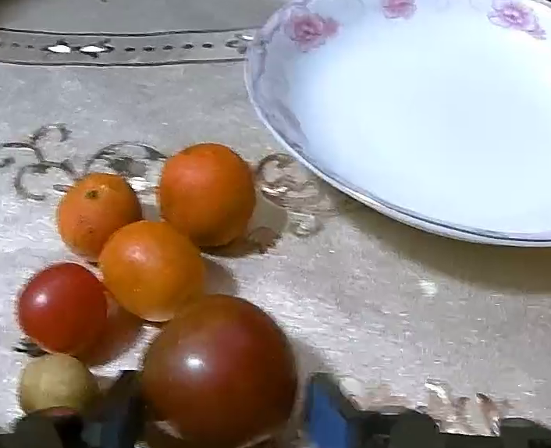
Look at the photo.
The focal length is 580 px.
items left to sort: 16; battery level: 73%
is the dark brown-red tomato at pixel (219, 372) closer than 70 millimetres to the camera
Write 1 for yes and 0 for no.
=> 0
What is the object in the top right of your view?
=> It is a white plate with pink flowers around its rim.
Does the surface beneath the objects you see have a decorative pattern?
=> Yes, it does.
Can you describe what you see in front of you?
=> I see several small round fruits in orange, red, brownish-red and pale yellow-green beside a white plate with pink flowers, all on a patterned, light-colored surface.
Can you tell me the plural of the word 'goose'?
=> Geese
Would you say the point at (386, 2) sits under 100 millimetres away from the camera? Write 1 for yes and 0 for no.
=> 0
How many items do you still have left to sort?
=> I have 16 items left to sort.
What distance separates the point at (507, 373) from the camera (millimetres)? A rough figure will do. Write numbers in words.
=> One hundred sixty-six millimetres
